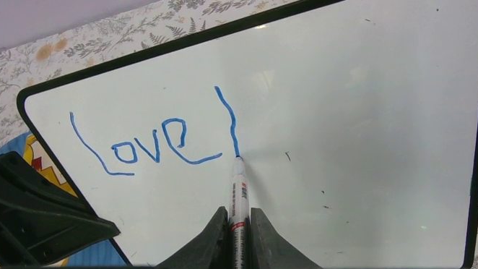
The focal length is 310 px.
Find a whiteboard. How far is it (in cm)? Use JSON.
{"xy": [346, 79], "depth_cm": 16.3}
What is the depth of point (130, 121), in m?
0.211
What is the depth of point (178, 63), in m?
0.179
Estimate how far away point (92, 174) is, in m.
0.252
